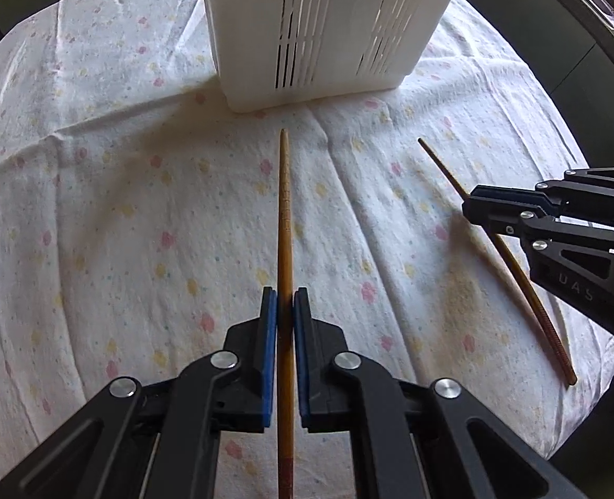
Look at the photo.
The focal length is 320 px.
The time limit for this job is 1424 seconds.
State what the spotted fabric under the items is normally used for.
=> It is normally used to cover and protect a surface such as a table.
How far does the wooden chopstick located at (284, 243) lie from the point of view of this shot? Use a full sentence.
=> The distance from the camera to the wooden chopstick located at (284, 243) comes out to 135 mm.
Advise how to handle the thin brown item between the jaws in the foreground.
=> Grip it gently near its middle so that it doesn't snap or roll away.
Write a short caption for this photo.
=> Robot grippers and thin sticks on spotted cloth
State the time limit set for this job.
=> The time limit is 1424 seconds.
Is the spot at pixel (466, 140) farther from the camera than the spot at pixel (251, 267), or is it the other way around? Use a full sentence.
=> Between the spot at pixel (251, 267) and the spot at pixel (466, 140), the one that lies farther from the camera is the spot at pixel (466, 140).
